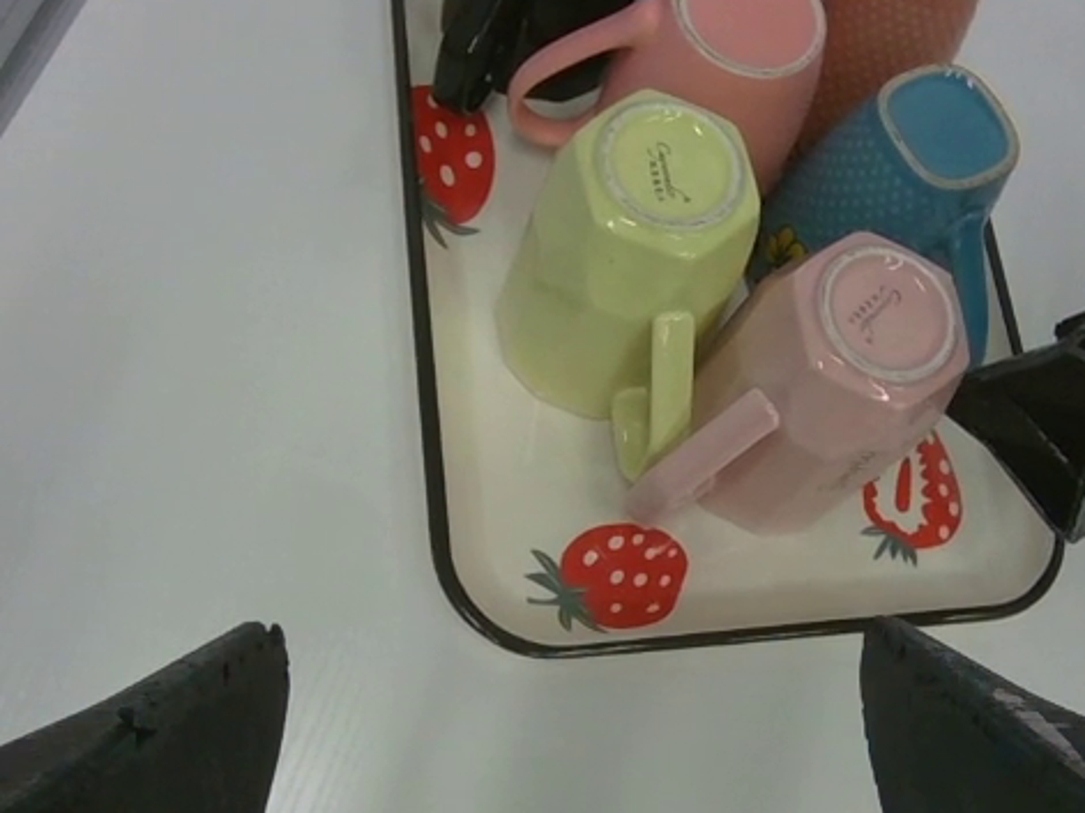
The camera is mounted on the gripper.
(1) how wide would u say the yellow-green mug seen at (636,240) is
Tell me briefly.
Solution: Probably around 0.069 m.
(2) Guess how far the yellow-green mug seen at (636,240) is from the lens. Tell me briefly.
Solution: 0.305 m.
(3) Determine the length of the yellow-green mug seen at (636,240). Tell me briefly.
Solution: It comes to about 0.123 m.
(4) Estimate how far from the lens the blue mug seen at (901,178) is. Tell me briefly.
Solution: It's about 0.345 m away.
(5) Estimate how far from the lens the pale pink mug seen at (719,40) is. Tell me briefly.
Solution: Looks like 0.339 m.
